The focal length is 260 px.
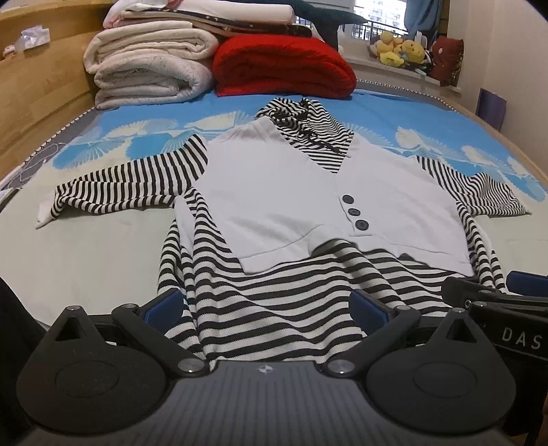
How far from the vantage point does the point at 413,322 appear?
0.254ft

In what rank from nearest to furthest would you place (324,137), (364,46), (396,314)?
1. (396,314)
2. (324,137)
3. (364,46)

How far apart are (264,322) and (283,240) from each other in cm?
12.6

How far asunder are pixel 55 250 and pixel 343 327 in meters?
0.441

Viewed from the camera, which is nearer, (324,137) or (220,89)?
(324,137)

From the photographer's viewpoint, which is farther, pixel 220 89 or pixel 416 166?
pixel 220 89

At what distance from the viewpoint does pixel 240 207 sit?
0.380m

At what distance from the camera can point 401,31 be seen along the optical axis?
57.04 inches

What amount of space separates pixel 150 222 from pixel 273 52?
77.6 cm

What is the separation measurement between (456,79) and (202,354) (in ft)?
6.410

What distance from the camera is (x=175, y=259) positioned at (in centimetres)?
27.7

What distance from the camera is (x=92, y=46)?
0.678 metres

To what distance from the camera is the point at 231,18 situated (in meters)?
0.749

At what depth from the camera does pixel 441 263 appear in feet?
1.004

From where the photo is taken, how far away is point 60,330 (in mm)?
62

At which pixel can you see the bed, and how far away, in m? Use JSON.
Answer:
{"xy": [86, 247], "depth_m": 0.321}

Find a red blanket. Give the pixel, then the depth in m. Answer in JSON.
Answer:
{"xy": [284, 67], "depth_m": 0.813}

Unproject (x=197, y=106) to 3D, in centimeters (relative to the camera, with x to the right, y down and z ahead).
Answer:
(-25.0, -43.1, 79.3)

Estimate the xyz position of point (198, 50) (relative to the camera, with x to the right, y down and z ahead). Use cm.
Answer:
(-27.3, -69.8, 78.8)
